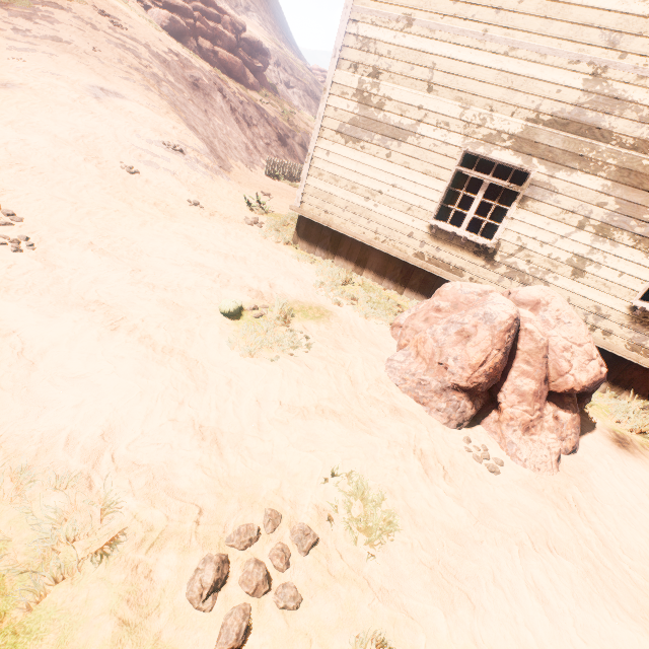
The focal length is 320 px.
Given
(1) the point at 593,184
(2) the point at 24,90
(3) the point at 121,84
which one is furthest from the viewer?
(3) the point at 121,84

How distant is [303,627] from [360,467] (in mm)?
1415

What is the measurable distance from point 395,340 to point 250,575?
14.6 ft

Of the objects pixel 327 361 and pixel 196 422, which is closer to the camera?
pixel 196 422

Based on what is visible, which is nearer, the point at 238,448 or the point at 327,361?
the point at 238,448

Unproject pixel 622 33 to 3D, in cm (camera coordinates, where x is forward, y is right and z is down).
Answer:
(504, 462, -451)

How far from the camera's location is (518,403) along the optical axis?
4.30m

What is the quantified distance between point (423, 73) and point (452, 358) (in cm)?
570

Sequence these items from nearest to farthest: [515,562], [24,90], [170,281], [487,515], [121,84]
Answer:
[515,562], [487,515], [170,281], [24,90], [121,84]

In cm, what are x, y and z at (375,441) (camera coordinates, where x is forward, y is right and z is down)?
(369, 58, 133)

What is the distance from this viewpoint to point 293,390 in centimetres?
398

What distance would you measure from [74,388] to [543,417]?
5.56 metres

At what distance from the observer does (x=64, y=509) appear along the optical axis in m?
2.21

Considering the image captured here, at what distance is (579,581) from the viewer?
296cm

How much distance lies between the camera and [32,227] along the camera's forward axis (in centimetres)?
539

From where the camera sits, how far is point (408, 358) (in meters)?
4.92

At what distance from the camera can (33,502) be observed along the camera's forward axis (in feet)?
7.32

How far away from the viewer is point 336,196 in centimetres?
786

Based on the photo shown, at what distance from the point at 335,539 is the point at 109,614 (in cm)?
154

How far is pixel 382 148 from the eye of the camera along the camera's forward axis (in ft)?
23.2

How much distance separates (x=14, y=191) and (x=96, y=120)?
17.9ft

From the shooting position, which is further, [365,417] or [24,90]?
[24,90]

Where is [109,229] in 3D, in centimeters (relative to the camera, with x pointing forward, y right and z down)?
(630, -418, -184)
